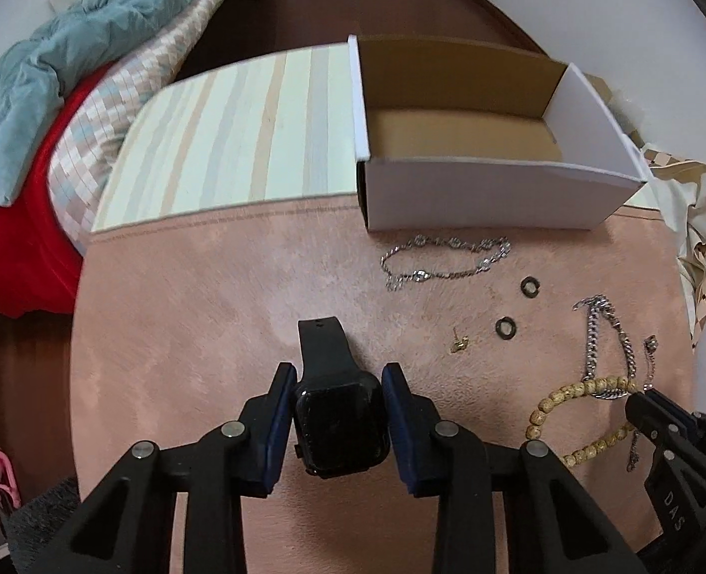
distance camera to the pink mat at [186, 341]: 7.1 inches.
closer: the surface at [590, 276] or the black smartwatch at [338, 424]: The black smartwatch at [338, 424].
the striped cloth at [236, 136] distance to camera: 9.0 inches.
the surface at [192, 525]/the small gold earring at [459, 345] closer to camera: The surface at [192, 525].
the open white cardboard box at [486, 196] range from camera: 6.0 inches.
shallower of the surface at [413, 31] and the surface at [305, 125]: The surface at [305, 125].
